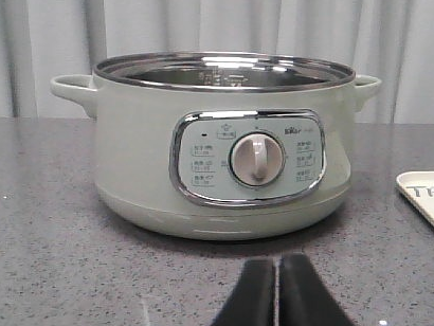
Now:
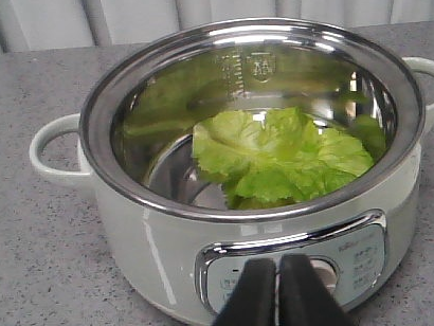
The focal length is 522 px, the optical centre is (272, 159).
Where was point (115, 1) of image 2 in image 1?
hidden
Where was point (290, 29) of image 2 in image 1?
[257, 60]
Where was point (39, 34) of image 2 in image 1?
[50, 103]
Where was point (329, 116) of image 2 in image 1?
hidden
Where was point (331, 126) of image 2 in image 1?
hidden
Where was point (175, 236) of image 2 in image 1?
[159, 110]
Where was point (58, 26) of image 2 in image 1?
hidden
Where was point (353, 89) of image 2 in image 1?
hidden
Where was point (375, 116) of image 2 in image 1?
hidden
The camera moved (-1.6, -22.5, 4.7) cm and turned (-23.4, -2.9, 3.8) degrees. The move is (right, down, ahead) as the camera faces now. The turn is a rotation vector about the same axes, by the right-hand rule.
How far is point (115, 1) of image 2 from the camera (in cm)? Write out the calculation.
Same point in image 1: hidden, so can't triangulate
Estimated depth ≈ 67.7 cm
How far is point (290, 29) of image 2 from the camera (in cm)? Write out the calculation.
Same point in image 1: (257, 60)
Lens distortion: small
With the camera's turn undone = (257, 60) rotated by (23.4, 2.9, -3.8) degrees = (268, -194)
Shift in y = -194 - 29 = -223 px
Pixels from centre = -194 - 159 = -353 px
Depth = (focal length · move down - pixels from centre · move ahead) / shift = (522 · (-22.5) - (-353) · 4.7) / (-223) = (-11745 - (-1659.1)) / (-223) = -10085.9 / (-223) = 45.2 cm
